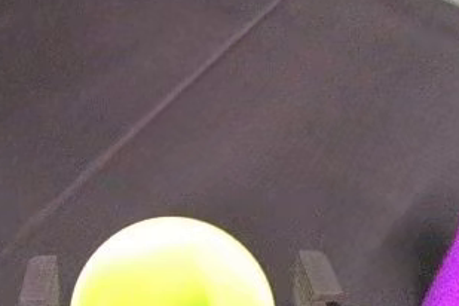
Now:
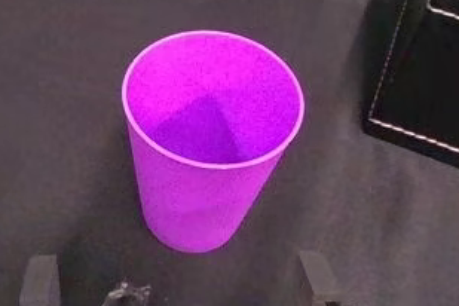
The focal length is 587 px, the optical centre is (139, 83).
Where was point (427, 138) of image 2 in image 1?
out of view
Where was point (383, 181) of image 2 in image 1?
out of view
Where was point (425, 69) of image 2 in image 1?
out of view
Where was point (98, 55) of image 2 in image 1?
[375, 150]
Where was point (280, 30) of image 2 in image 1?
out of view
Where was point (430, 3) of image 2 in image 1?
out of view
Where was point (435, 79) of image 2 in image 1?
out of view
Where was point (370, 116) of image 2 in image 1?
out of view
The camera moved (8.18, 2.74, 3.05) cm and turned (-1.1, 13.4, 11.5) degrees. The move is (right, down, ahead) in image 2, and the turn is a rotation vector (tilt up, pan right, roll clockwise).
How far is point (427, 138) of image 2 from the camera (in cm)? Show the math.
In image 1: out of view, so can't triangulate
Estimated depth ≈ 28.1 cm
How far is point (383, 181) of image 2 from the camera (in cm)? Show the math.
In image 1: out of view, so can't triangulate
Estimated depth ≈ 27.9 cm
